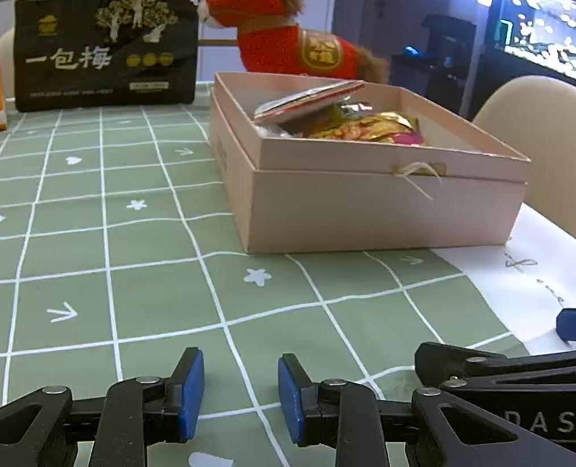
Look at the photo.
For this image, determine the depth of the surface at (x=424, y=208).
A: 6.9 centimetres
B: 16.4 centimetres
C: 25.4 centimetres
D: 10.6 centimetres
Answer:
C
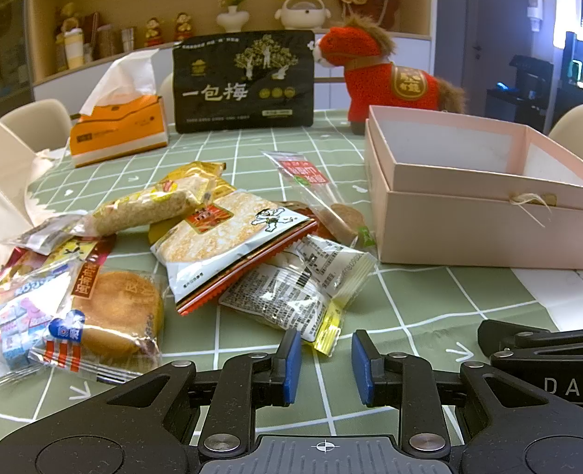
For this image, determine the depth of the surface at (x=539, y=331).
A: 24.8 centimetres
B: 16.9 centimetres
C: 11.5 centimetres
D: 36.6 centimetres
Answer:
C
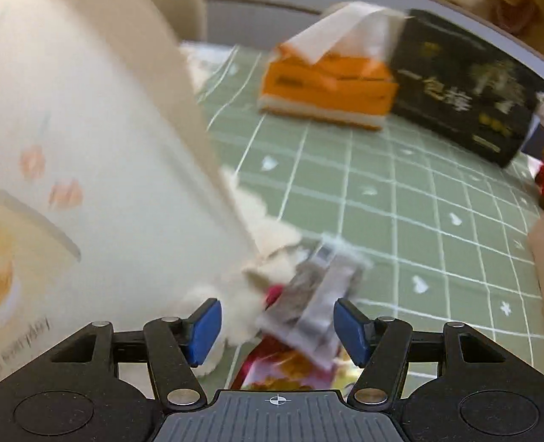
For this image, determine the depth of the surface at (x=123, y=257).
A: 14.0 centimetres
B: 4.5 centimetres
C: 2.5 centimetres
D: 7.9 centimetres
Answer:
A
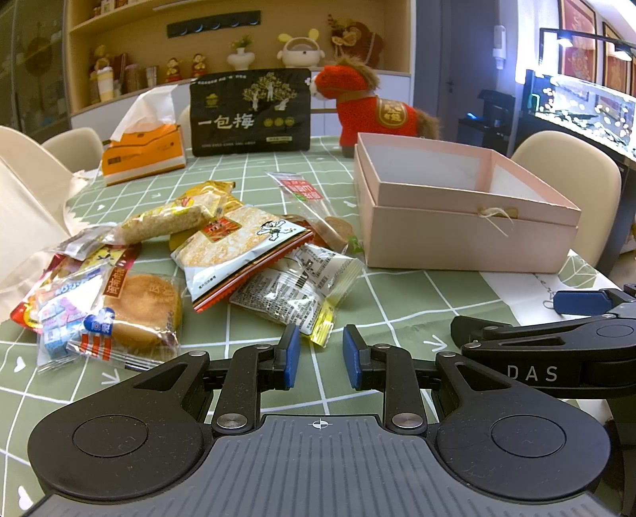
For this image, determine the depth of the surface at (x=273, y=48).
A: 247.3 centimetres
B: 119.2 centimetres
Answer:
B
